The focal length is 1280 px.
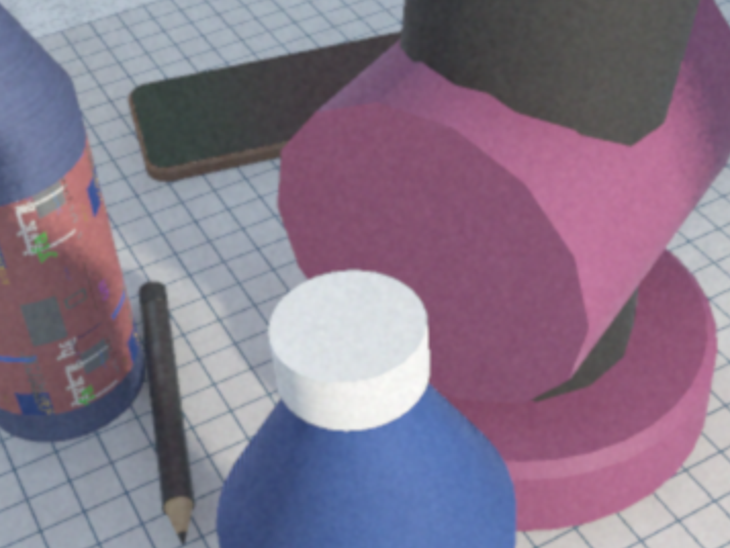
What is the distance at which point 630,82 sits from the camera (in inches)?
13.25

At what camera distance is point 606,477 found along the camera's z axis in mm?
408

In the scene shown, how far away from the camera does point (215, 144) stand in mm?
583

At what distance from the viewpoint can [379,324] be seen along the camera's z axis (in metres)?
0.242

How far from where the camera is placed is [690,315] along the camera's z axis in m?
0.445

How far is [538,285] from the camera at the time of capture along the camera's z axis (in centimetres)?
34.7

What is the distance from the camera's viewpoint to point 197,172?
57.6 centimetres

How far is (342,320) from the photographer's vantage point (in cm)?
24.4

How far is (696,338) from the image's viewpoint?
0.437 meters

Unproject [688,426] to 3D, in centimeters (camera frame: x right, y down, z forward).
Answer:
(10.7, 5.1, 42.2)
